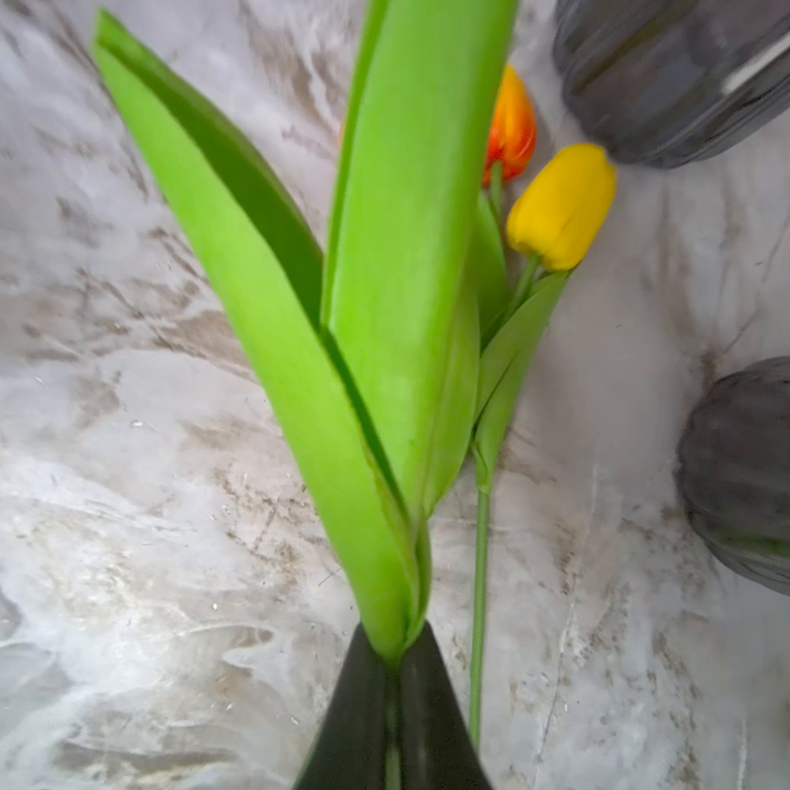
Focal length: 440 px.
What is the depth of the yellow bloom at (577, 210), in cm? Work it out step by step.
Actual span ≈ 3.0 cm
Opposite edges: (533, 182), (601, 226)
Span in the image = √((601 - 533)² + (226 - 182)²) = 81 px
Distance = focal length · actual span / span in the image = 440 · 3.0 / 81 = 16.3 cm
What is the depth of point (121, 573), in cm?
17.6
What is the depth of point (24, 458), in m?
0.168
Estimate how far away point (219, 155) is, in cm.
6.0
